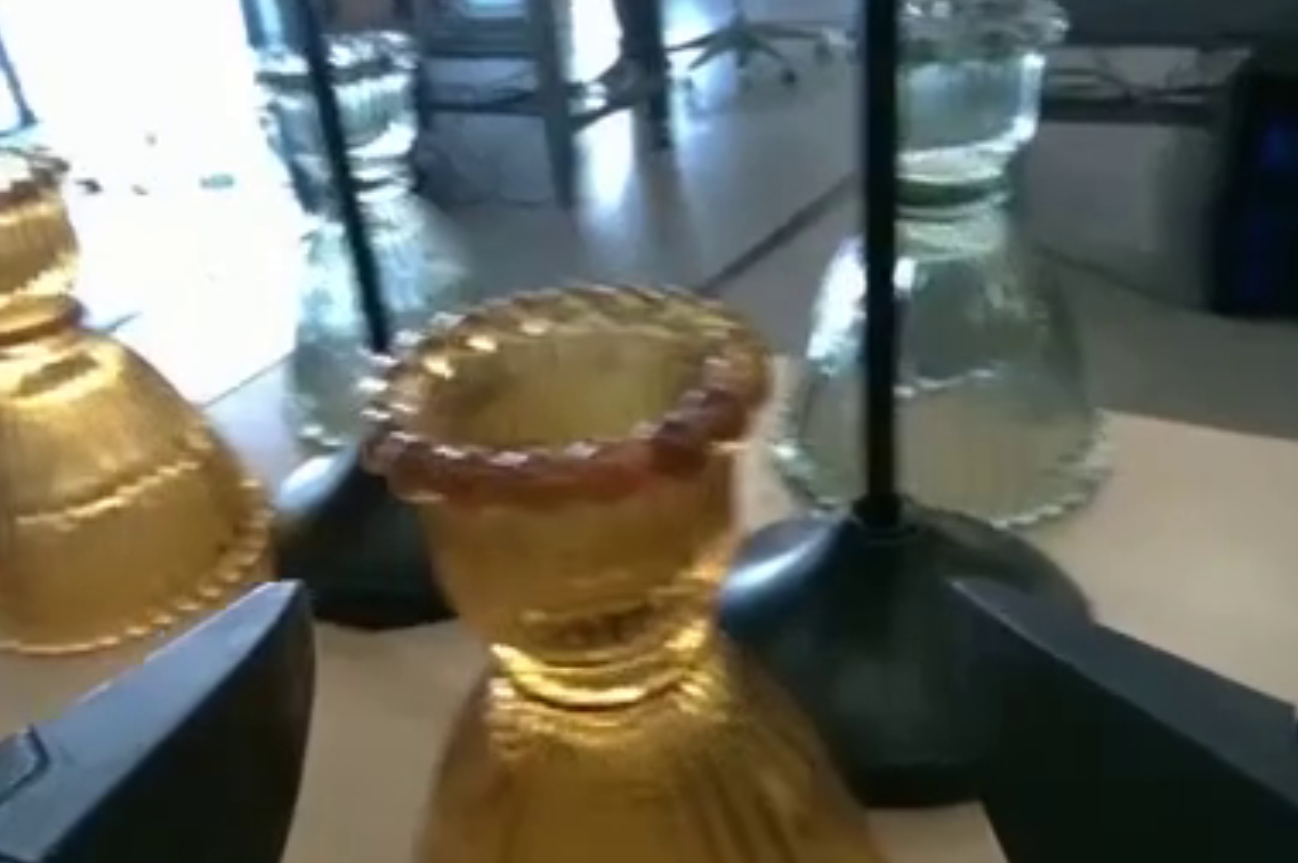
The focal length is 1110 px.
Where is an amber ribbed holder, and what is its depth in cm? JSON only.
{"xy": [118, 522], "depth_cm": 22.6}
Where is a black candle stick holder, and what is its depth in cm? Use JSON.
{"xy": [840, 601], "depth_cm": 17.1}
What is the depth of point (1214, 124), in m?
2.145
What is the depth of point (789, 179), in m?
3.263
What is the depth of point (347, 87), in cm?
25.0
